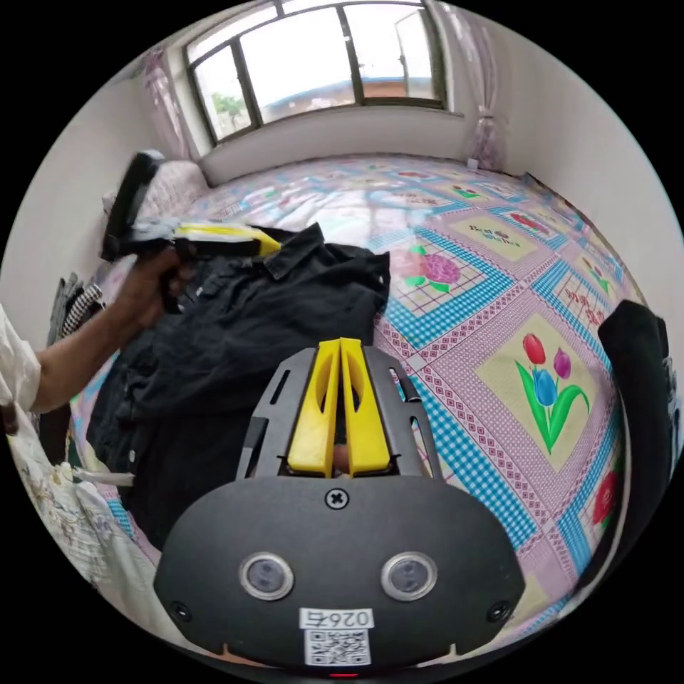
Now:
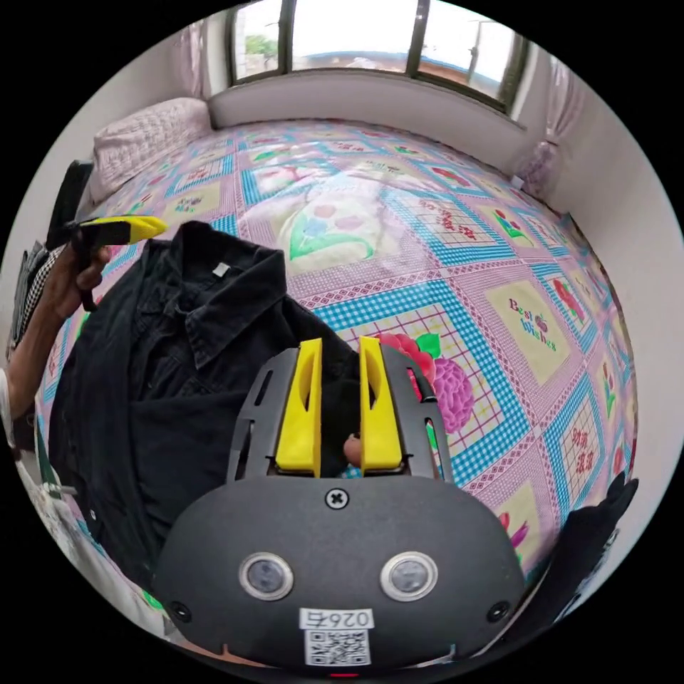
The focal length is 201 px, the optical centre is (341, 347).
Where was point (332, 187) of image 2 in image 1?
[329, 202]
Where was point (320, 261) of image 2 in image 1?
[342, 231]
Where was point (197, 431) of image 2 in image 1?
[292, 300]
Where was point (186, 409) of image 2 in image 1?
[281, 294]
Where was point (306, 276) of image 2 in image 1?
[336, 237]
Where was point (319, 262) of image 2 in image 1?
[341, 231]
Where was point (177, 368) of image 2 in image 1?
[268, 286]
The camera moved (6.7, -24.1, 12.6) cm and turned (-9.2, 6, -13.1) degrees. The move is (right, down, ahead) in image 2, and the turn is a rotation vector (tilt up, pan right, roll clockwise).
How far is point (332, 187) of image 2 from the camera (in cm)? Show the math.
Match in image 1: (329, 202)
Lens distortion: too large to triangulate
Depth by eye ≈ 41.8 cm
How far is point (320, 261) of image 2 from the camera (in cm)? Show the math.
Match in image 1: (342, 231)
Lens distortion: too large to triangulate
Depth by eye ≈ 30.7 cm
